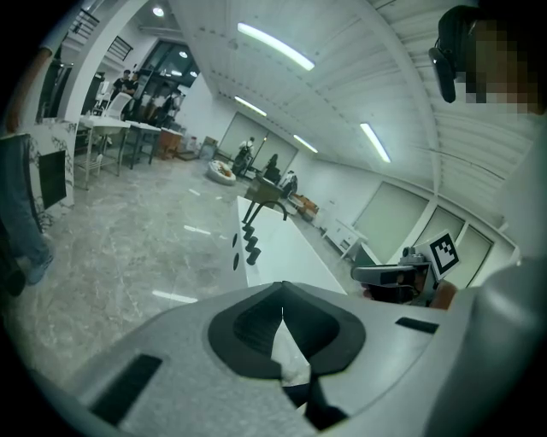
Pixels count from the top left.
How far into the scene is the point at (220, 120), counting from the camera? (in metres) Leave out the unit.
4.76
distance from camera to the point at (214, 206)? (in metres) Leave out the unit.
2.13
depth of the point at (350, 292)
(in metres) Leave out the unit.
1.96
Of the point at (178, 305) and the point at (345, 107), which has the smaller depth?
point at (178, 305)
